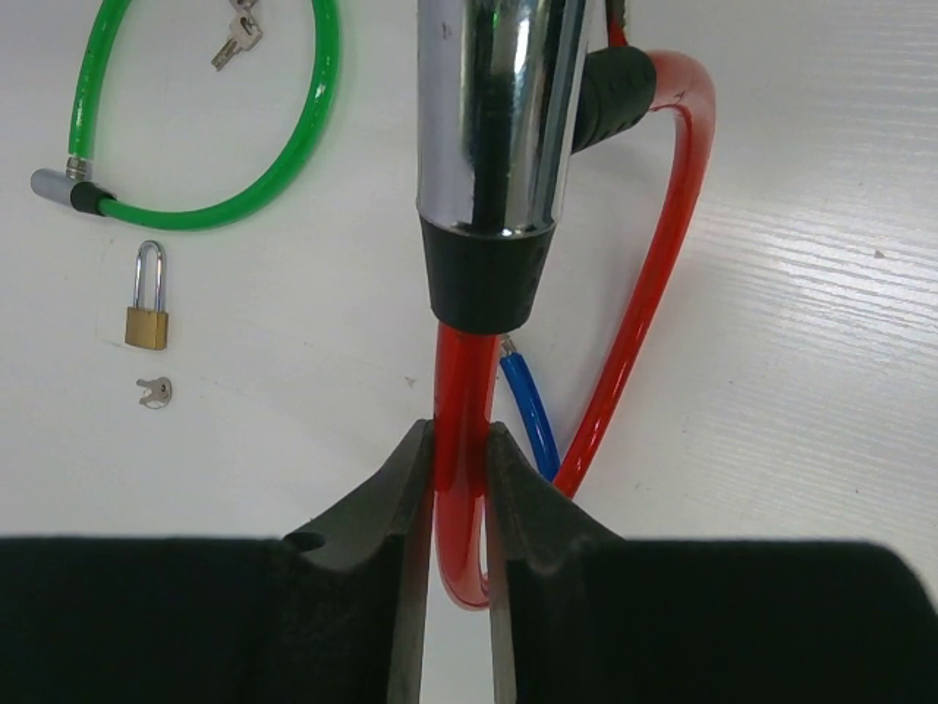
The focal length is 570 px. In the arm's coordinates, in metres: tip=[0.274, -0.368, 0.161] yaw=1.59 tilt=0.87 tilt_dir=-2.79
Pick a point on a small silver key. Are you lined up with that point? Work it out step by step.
Small silver key: at (245, 33)
Where the gripper would land if lowered straight down: (570, 376)
Offset right in the picture ≈ -0.194 m
Offset up in the picture ≈ 0.199 m
Picture right, in the arm's axes = (cos(yaw), sin(yaw)) = (cos(1.59), sin(1.59)) = (-0.019, 1.000)
Picture up, in the arm's axes = (-sin(yaw), cos(yaw)) = (-1.000, -0.019)
Move = offset right × picture right + offset up × picture up = -0.194 × (-0.019, 1.000) + 0.199 × (-1.000, -0.019) = (-0.195, -0.198) m
New position = tip + move = (0.274, -0.368) + (-0.195, -0.198) = (0.079, -0.566) m
Length of the move = √((-0.195)² + (-0.198)²) = 0.278 m
Lined up (within 0.02 m)? 0.278 ≥ 0.02, so no
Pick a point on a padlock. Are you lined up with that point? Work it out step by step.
Padlock: at (148, 323)
Where the gripper would land if lowered straight down: (570, 376)
Offset right in the picture ≈ -0.286 m
Offset up in the picture ≈ 0.026 m
Picture right, in the arm's axes = (cos(yaw), sin(yaw)) = (cos(1.59), sin(1.59)) = (-0.019, 1.000)
Picture up, in the arm's axes = (-sin(yaw), cos(yaw)) = (-1.000, -0.019)
Move = offset right × picture right + offset up × picture up = -0.286 × (-0.019, 1.000) + 0.026 × (-1.000, -0.019) = (-0.021, -0.286) m
New position = tip + move = (0.274, -0.368) + (-0.021, -0.286) = (0.253, -0.654) m
Length of the move = √((-0.021)² + (-0.286)²) = 0.287 m
Lined up (within 0.02 m)? 0.287 ≥ 0.02, so no
